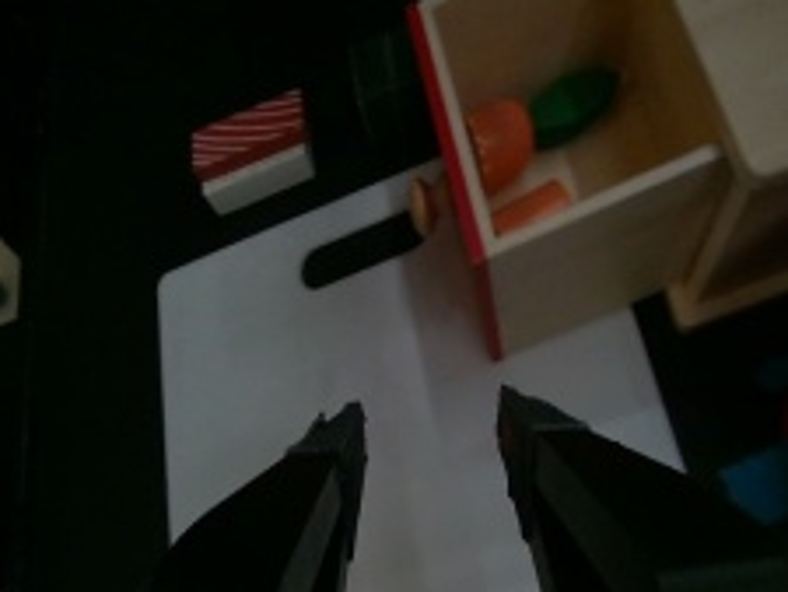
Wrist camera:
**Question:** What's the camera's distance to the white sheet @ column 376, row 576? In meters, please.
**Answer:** approximately 0.288 meters

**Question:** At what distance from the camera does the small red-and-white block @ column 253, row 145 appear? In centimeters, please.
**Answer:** approximately 34.9 centimeters

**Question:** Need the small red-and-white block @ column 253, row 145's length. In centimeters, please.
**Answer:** approximately 7.7 centimeters

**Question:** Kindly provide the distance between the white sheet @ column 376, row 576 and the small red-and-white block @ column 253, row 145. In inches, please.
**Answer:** approximately 8.4 inches

